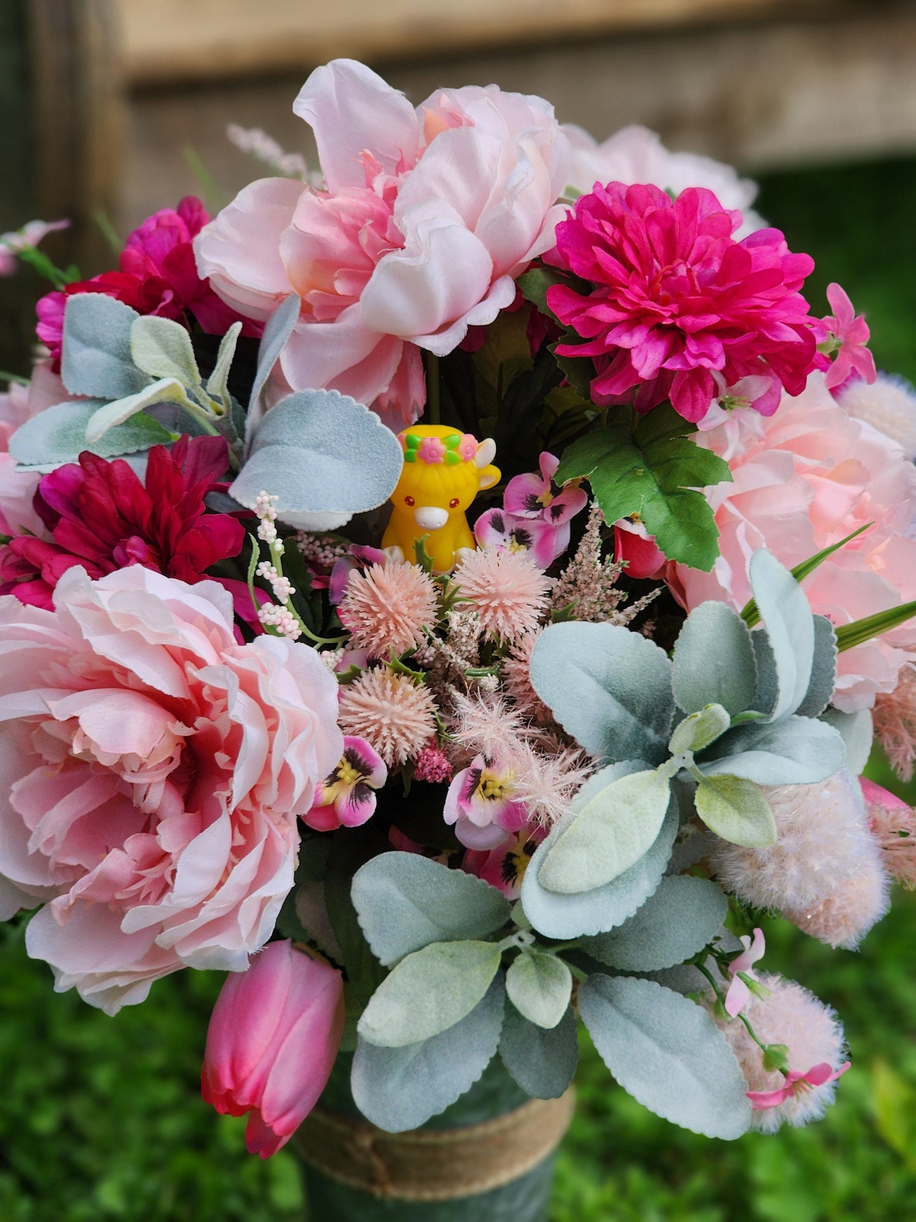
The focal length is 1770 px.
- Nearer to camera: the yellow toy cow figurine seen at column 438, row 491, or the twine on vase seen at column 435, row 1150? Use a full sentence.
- Of the yellow toy cow figurine seen at column 438, row 491 and the twine on vase seen at column 435, row 1150, the shallower in depth is the yellow toy cow figurine.
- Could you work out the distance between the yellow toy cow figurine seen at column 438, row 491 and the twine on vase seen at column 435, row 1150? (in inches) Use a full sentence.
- The Euclidean distance from the yellow toy cow figurine seen at column 438, row 491 to the twine on vase seen at column 435, row 1150 measures 12.8 inches.
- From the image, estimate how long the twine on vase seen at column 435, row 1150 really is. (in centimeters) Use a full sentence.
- The true length of the twine on vase seen at column 435, row 1150, not its pixel size, is 11.1 centimeters.
